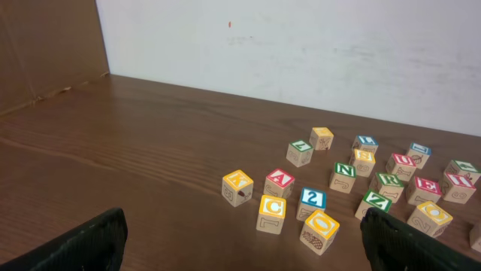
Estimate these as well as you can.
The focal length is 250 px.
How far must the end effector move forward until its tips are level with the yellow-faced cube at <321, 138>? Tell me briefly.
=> 31.6 cm from the fingertips.
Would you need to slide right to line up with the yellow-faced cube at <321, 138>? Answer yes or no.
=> Yes.
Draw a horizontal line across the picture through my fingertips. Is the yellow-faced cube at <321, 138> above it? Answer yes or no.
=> Yes.
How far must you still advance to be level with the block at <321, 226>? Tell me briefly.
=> It's 12.4 cm.
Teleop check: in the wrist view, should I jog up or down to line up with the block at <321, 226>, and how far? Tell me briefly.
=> The block at <321, 226> is 13.3 cm down.
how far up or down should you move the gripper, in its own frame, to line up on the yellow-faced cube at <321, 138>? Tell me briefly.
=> The gripper should go 12.3 cm down.
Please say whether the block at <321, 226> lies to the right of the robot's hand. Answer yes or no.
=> Yes.
